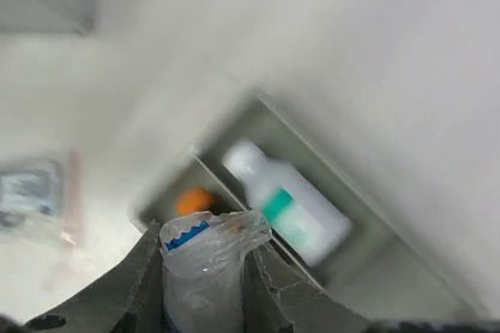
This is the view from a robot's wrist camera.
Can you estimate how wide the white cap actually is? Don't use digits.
three centimetres
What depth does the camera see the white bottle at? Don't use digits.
thirty-three centimetres
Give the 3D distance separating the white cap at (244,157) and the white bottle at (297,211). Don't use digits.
six centimetres
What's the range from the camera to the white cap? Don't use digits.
thirty-five centimetres
